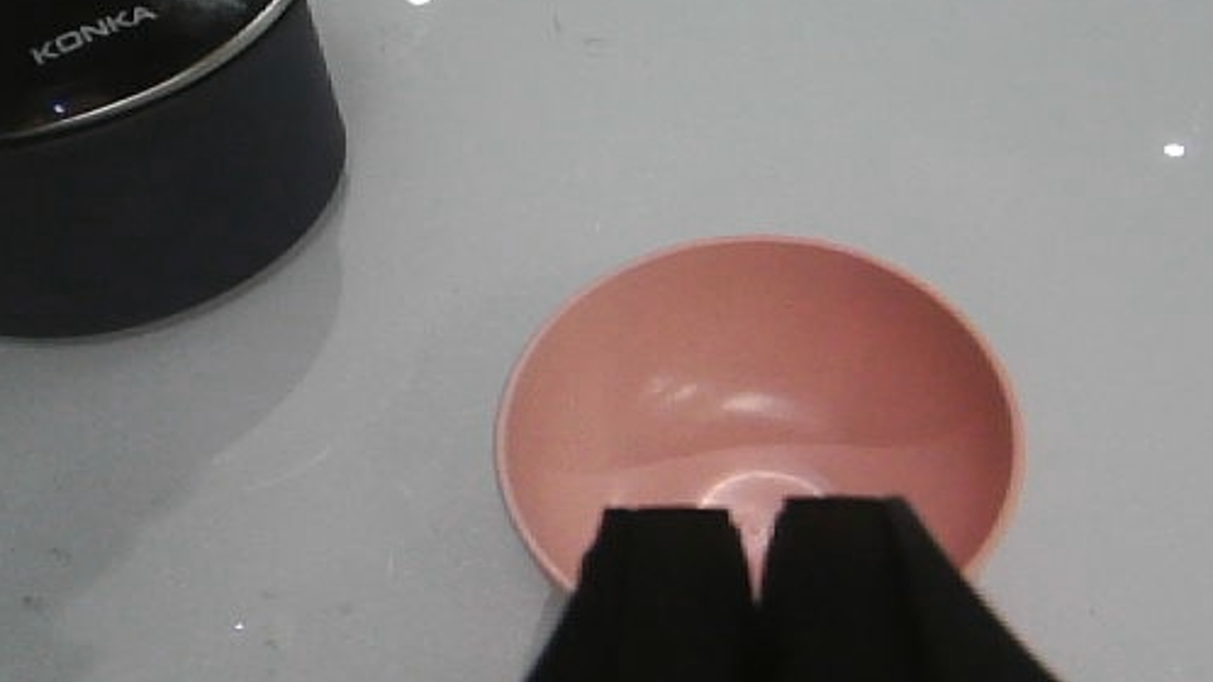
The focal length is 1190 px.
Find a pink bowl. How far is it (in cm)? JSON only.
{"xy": [731, 373], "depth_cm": 39.4}
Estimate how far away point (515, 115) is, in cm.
50.6
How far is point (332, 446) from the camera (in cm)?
38.8
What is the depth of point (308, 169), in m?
0.443
